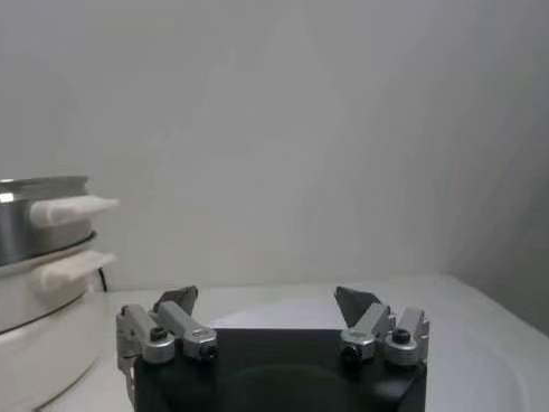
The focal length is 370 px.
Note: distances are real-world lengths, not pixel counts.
As the crow flies, the point at <357, 102> to the point at <504, 358> is 17.8in.
The distance from the camera to the point at <206, 153> is 26.2in.
Looking through the camera, the point at <357, 102> is about 25.7in away.
The distance of the point at <218, 186> from the point at <180, 76> is about 8.2in.
The distance between the lens and the point at <5, 209> is 11.8in.
